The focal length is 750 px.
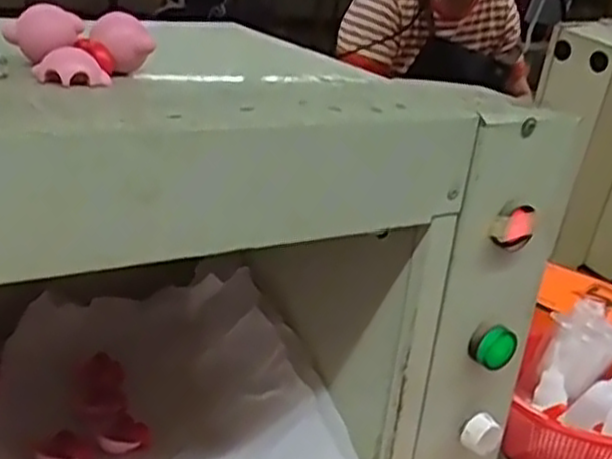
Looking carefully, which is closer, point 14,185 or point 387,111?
point 14,185

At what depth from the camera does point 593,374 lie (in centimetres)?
61.6

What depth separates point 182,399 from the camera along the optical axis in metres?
0.58

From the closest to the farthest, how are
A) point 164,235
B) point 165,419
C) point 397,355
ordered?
point 164,235 → point 397,355 → point 165,419

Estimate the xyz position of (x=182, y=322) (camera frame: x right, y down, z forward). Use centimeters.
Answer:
(-10.0, 7.5, 60.6)

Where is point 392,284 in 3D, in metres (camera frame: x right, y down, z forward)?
(0.053, 0.033, 0.461)

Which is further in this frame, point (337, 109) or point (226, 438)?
point (226, 438)

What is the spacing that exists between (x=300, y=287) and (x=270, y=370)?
65 millimetres

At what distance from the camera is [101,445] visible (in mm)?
515

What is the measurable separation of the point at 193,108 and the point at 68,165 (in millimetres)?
71

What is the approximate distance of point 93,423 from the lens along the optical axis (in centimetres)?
53.2

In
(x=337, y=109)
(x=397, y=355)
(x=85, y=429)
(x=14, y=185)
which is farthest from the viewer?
(x=85, y=429)

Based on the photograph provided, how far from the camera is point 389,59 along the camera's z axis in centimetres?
146.1

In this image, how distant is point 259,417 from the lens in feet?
1.77

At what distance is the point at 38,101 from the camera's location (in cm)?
31.2

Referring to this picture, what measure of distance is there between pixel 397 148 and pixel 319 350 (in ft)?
0.64

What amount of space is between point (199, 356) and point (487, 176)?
0.28 meters

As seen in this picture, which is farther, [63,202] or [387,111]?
[387,111]

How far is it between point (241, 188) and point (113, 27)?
109 millimetres

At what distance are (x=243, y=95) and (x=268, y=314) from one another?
23.9cm

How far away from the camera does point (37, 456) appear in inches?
19.33

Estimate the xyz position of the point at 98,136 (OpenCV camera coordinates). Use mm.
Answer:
(-81, -36, 292)

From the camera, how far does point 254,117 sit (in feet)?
1.11
